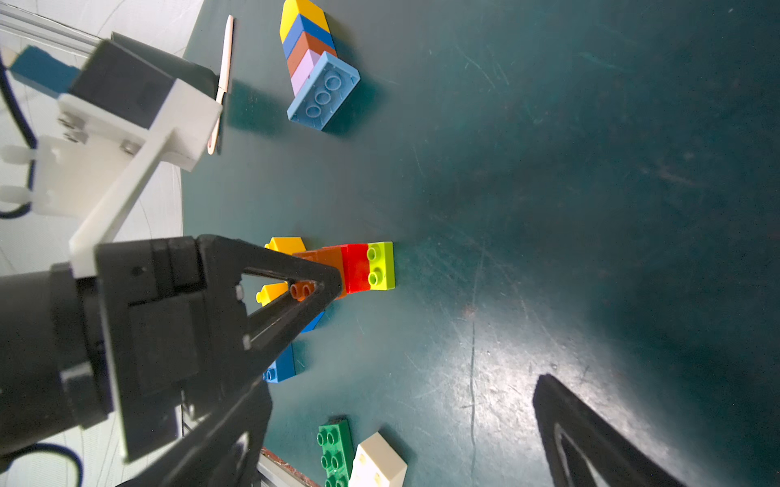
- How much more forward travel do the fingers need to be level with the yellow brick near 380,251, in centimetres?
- Looks like 11.0 cm.
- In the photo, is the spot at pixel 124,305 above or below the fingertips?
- The spot at pixel 124,305 appears above the fingertips in the photo.
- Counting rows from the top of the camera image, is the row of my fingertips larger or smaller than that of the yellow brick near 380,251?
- The row number is larger for the fingertips.
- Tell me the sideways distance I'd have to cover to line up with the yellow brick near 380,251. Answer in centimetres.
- It's 1.1 cm left.
